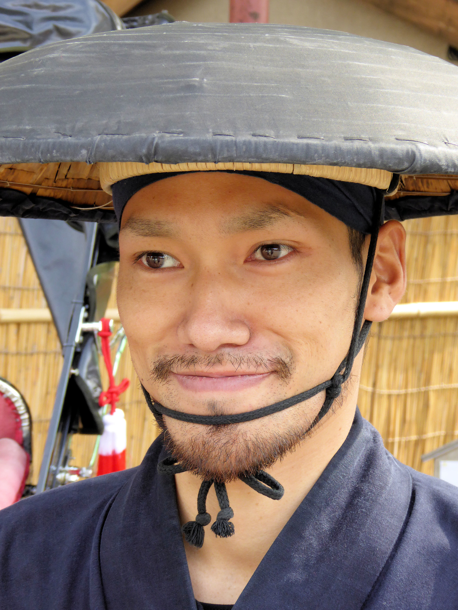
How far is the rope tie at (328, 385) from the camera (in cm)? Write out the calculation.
Edges: (384, 192), (190, 543)
True size ~ 23.9 cm
Size in pixels = sqrt((384 - 190)**2 + (543 - 192)**2) = 401 px
Focal length ~ 1590 px
Distance = focal length * true size / size in pixels = 1590 * 23.9 / 401 = 94.8 cm
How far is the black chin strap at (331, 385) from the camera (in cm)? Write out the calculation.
Edges: (380, 194), (191, 544)
True size ~ 23.7 cm
Size in pixels = sqrt((380 - 191)**2 + (544 - 194)**2) = 398 px
Distance = focal length * true size / size in pixels = 1590 * 23.7 / 398 = 94.7 cm
